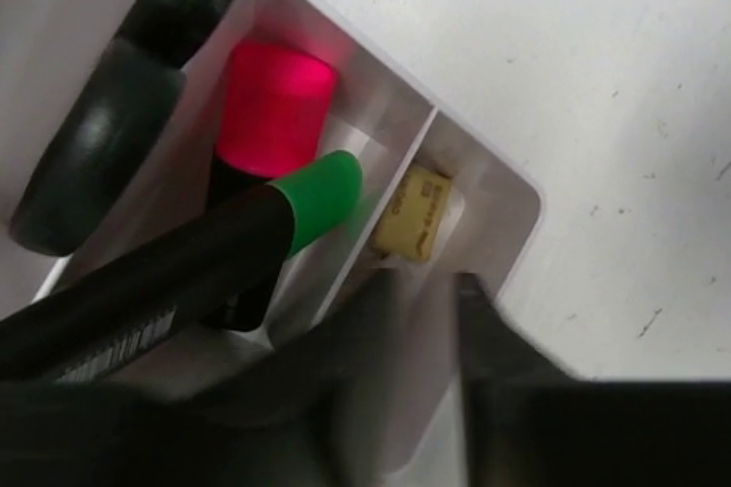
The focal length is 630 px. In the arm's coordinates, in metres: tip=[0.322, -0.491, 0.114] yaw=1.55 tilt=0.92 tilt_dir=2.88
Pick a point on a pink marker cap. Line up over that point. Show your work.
Pink marker cap: at (276, 106)
Going straight down, the gripper lands at: (361, 258)
Gap right in the picture ≈ -0.033 m
Gap up in the picture ≈ 0.044 m
Picture right, in the arm's axes = (cos(yaw), sin(yaw)) = (cos(1.55), sin(1.55)) = (0.021, 1.000)
Picture up, in the arm's axes = (-sin(yaw), cos(yaw)) = (-1.000, 0.021)
Move = gap right × picture right + gap up × picture up = -0.033 × (0.021, 1.000) + 0.044 × (-1.000, 0.021) = (-0.045, -0.032) m
Goal = tip + move = (0.322, -0.491) + (-0.045, -0.032) = (0.277, -0.523) m
Distance to move = √((-0.045)² + (-0.032)²) = 0.055 m
Lined up before the move (within 0.02 m)? 0.055 ≥ 0.02, so no
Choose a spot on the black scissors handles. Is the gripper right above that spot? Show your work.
Black scissors handles: at (123, 96)
Going straight down, the gripper lands at: (361, 258)
Gap right in the picture ≈ -0.057 m
Gap up in the picture ≈ 0.033 m
Picture right, in the arm's axes = (cos(yaw), sin(yaw)) = (cos(1.55), sin(1.55)) = (0.021, 1.000)
Picture up, in the arm's axes = (-sin(yaw), cos(yaw)) = (-1.000, 0.021)
Move = gap right × picture right + gap up × picture up = -0.057 × (0.021, 1.000) + 0.033 × (-1.000, 0.021) = (-0.034, -0.056) m
Goal = tip + move = (0.322, -0.491) + (-0.034, -0.056) = (0.288, -0.547) m
Distance to move = √((-0.034)² + (-0.056)²) = 0.066 m
Lined up (within 0.02 m)? 0.066 ≥ 0.02, so no
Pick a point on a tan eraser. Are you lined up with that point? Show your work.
Tan eraser: at (412, 214)
Going straight down, the gripper lands at: (361, 258)
Gap right in the picture ≈ 0.017 m
Gap up in the picture ≈ 0.016 m
Picture right, in the arm's axes = (cos(yaw), sin(yaw)) = (cos(1.55), sin(1.55)) = (0.021, 1.000)
Picture up, in the arm's axes = (-sin(yaw), cos(yaw)) = (-1.000, 0.021)
Move = gap right × picture right + gap up × picture up = 0.017 × (0.021, 1.000) + 0.016 × (-1.000, 0.021) = (-0.016, 0.017) m
Goal = tip + move = (0.322, -0.491) + (-0.016, 0.017) = (0.306, -0.474) m
Distance to move = √((-0.016)² + 0.017²) = 0.023 m
Lined up (within 0.02 m)? 0.023 ≥ 0.02, so no
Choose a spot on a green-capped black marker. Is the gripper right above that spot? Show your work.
Green-capped black marker: at (318, 197)
Going straight down, the gripper lands at: (361, 258)
Gap right in the picture ≈ -0.023 m
Gap up in the picture ≈ 0.021 m
Picture right, in the arm's axes = (cos(yaw), sin(yaw)) = (cos(1.55), sin(1.55)) = (0.021, 1.000)
Picture up, in the arm's axes = (-sin(yaw), cos(yaw)) = (-1.000, 0.021)
Move = gap right × picture right + gap up × picture up = -0.023 × (0.021, 1.000) + 0.021 × (-1.000, 0.021) = (-0.021, -0.023) m
Goal = tip + move = (0.322, -0.491) + (-0.021, -0.023) = (0.301, -0.514) m
Distance to move = √((-0.021)² + (-0.023)²) = 0.031 m
Lined up (within 0.02 m)? 0.031 ≥ 0.02, so no
